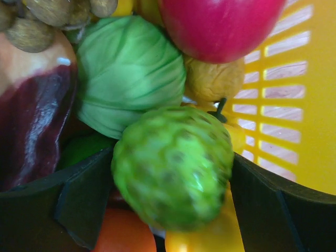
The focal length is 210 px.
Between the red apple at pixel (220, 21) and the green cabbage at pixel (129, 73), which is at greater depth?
The green cabbage.
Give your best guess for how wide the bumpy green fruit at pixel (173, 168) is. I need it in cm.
About 6.7 cm.
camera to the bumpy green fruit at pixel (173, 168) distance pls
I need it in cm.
About 9.8 cm.
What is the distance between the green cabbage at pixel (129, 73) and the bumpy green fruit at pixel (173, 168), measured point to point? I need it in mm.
About 68 mm.
